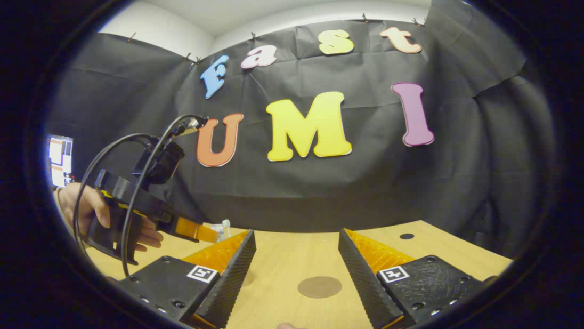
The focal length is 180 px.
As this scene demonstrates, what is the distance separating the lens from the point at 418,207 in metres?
0.535

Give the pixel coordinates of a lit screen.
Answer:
(59, 160)

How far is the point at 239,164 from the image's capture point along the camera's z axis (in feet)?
2.686

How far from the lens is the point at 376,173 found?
1.938ft

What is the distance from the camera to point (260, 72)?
0.878m

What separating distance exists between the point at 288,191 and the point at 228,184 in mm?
320

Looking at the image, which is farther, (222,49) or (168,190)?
(222,49)

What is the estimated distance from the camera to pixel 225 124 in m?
0.909

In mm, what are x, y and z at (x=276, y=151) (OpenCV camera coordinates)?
(-68, -64, 765)

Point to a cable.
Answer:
[140,181]

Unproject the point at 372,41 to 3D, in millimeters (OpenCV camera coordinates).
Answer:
(448, -788, 637)

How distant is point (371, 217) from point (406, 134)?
0.394m

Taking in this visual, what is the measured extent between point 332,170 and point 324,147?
111 millimetres

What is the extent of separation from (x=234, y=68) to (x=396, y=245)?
140.5cm

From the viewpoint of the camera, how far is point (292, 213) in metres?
0.693

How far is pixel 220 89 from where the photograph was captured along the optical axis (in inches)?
38.68

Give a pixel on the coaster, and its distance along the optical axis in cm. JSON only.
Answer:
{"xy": [319, 286], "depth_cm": 30.0}

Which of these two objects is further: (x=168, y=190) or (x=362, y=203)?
(x=168, y=190)

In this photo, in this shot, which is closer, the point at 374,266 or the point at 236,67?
the point at 374,266

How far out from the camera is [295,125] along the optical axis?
2.464 ft
